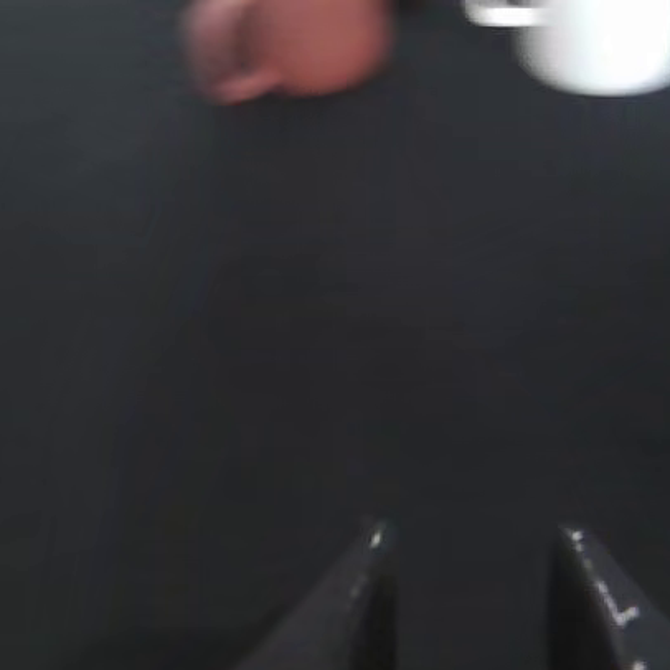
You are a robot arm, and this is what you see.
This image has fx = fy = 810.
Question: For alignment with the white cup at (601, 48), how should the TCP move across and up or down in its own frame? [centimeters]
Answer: 6.9 cm right and 7.6 cm up

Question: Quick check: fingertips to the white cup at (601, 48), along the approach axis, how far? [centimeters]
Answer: around 33.0 cm

